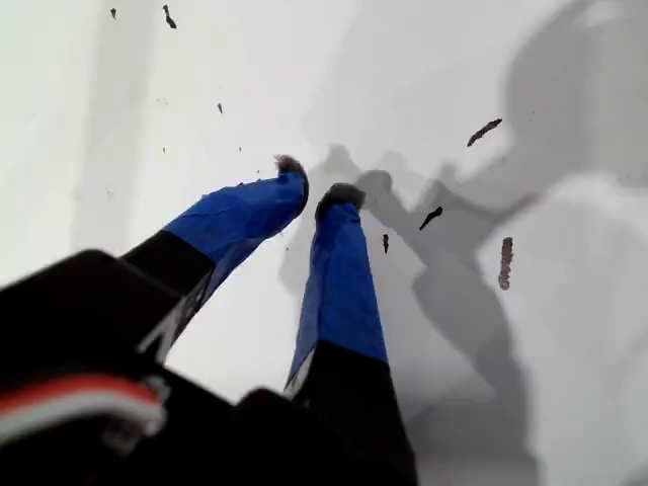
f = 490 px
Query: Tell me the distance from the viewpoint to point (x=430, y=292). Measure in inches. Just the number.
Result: 7.4
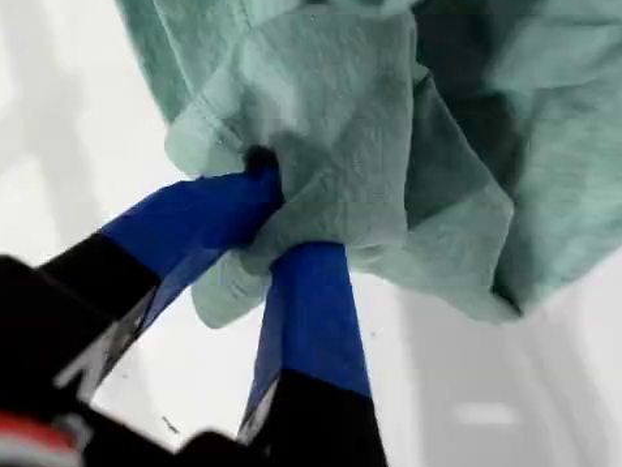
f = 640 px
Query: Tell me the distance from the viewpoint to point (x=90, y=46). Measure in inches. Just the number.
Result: 13.3
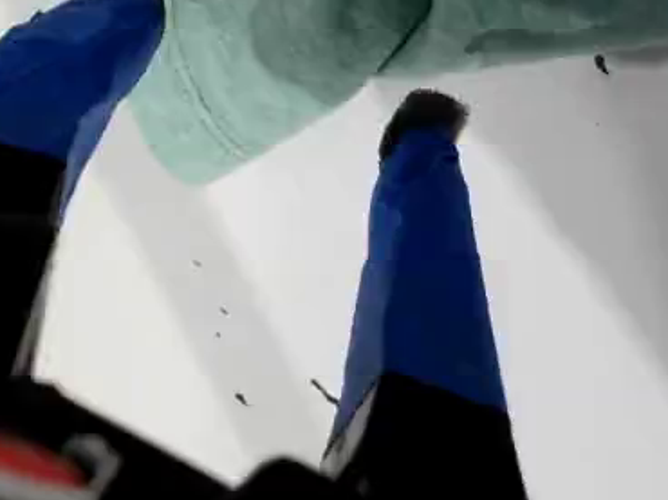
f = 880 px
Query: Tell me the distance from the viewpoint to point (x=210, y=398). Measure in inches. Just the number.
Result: 11.8
